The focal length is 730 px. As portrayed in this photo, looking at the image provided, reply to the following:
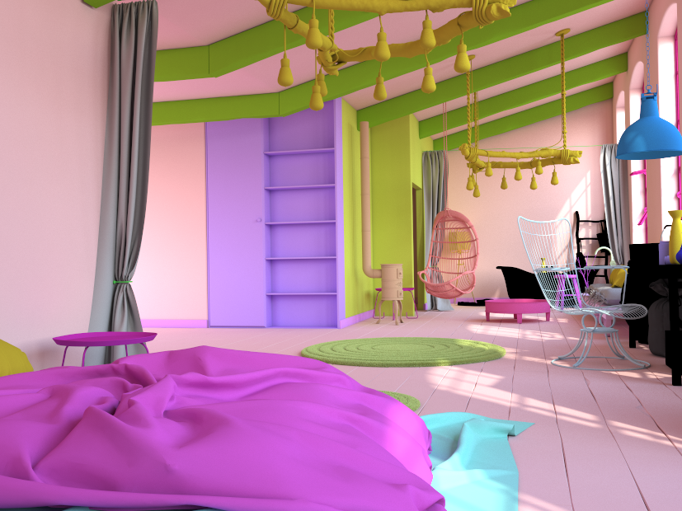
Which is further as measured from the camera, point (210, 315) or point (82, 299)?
point (210, 315)

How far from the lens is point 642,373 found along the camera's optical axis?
18.0 ft

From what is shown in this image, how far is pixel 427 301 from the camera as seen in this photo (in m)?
12.4

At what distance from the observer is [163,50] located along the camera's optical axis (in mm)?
6970

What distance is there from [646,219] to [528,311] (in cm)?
313

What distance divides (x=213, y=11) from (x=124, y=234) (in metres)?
2.25

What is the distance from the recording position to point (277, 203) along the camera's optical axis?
9.91m

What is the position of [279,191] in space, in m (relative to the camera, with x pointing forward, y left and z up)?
(9.90, 0.83, 0.87)

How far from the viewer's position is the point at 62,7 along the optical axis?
4.70 meters

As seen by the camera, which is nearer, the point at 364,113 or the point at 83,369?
the point at 83,369

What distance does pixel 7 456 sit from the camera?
6.46 feet

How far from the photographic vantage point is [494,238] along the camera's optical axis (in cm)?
1432

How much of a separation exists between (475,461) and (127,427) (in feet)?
5.63

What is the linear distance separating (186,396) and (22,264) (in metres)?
2.26

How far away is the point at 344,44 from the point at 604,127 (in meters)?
7.75

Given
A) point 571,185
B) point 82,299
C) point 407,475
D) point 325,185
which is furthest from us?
point 571,185

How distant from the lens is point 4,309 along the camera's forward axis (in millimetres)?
4134

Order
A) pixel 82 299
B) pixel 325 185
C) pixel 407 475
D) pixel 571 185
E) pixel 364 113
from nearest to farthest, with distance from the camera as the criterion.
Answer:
pixel 407 475
pixel 82 299
pixel 325 185
pixel 364 113
pixel 571 185

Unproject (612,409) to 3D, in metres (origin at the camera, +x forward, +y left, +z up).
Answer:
(4.22, -1.55, -0.88)

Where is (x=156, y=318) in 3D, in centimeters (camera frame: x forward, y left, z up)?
(1009, 256, -87)

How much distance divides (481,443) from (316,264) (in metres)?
6.42

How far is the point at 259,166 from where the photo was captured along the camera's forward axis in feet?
31.8

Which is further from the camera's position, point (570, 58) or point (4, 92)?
point (570, 58)
